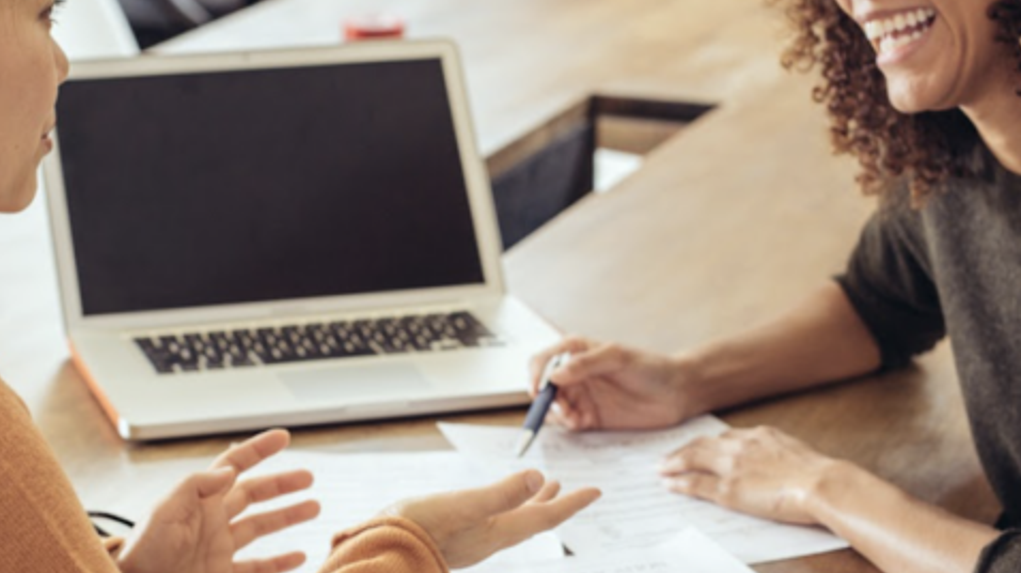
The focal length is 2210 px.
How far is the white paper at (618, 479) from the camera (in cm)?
155.9
